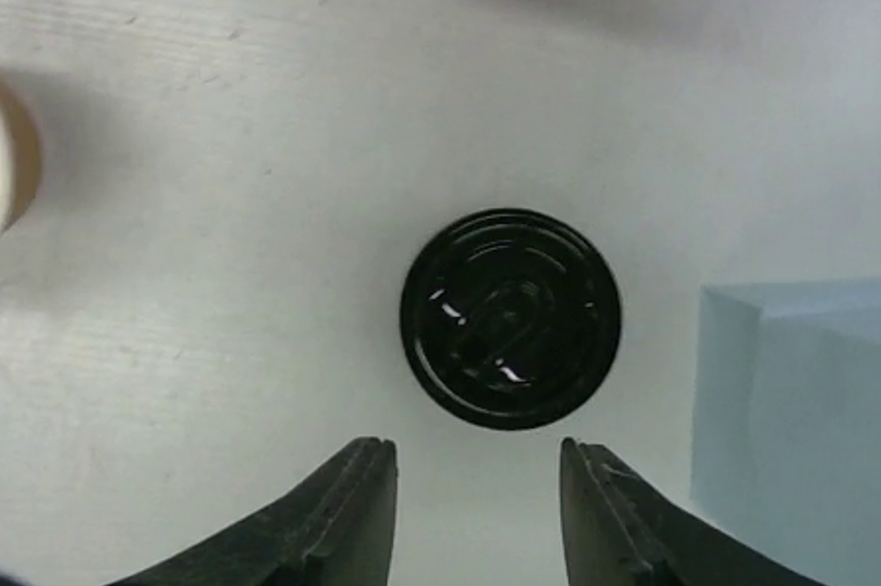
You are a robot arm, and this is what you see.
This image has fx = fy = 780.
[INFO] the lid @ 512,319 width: 8.8 centimeters
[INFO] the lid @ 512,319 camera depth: 32.7 centimeters
